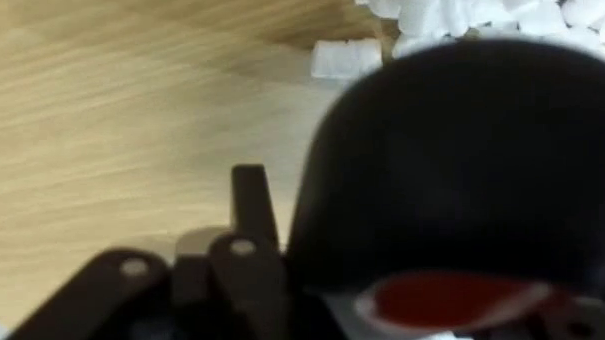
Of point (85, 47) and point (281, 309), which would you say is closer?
point (281, 309)

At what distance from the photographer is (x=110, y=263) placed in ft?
0.38

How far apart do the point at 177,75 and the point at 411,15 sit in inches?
4.79

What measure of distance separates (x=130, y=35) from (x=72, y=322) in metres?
0.25

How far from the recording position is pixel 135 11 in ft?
1.06

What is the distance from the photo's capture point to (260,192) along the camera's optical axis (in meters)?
0.15

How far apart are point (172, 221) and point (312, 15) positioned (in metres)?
0.19

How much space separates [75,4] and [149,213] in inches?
6.30

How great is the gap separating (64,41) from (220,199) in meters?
0.13

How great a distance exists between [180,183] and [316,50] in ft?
0.44

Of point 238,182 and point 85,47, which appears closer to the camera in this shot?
point 238,182

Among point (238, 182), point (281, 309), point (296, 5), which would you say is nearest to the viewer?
point (281, 309)

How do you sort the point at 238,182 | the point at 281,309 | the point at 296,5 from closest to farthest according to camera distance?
the point at 281,309 < the point at 238,182 < the point at 296,5

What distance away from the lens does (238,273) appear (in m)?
0.12

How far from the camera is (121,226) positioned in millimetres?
459

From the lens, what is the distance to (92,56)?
1.135 feet

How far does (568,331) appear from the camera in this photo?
0.10 metres

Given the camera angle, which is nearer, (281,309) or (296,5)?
(281,309)

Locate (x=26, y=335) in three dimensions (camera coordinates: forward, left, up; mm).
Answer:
(101, 39, -23)

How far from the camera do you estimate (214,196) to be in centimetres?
42.2

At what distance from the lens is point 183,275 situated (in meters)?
0.12

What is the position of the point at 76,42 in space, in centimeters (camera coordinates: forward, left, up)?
(34.0, 10.9, 6.1)

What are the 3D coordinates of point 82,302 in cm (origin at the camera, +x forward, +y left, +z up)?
(10.8, 3.3, -2.0)
